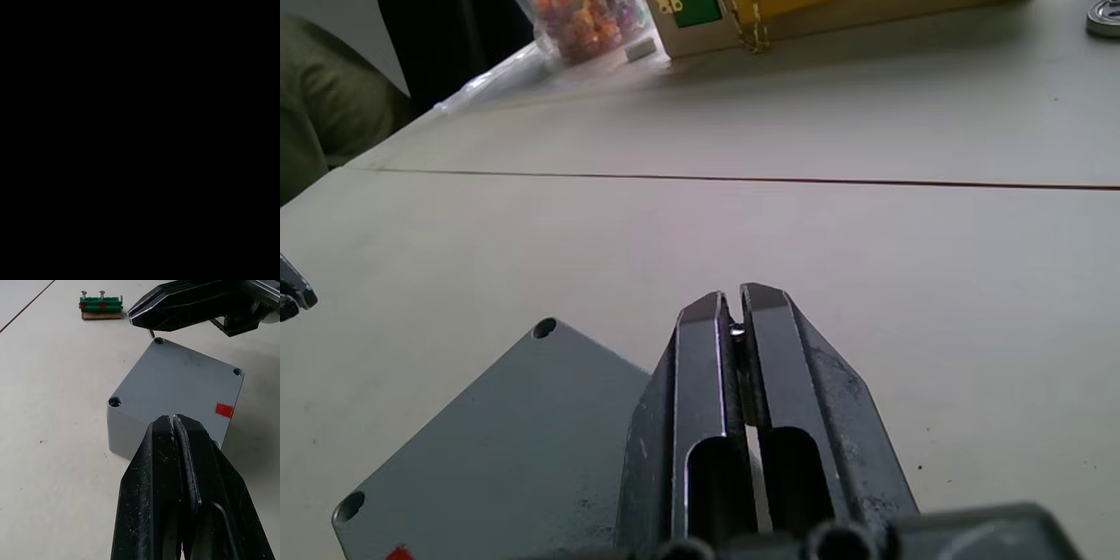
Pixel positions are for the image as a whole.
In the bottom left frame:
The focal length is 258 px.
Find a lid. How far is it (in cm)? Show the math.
Pixel: (177, 388)
Edges: (117, 387), (226, 430)
Apparent span = √((226 − 117)² + (430 − 387)²) = 117 px
Actual span ≈ 6.8 cm
Depth = focal length × actual span ÷ apparent span = 258 × 6.8 ÷ 117 = 15.0 cm
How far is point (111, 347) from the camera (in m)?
0.26
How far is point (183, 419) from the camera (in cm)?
8.5
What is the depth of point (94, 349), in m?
0.26
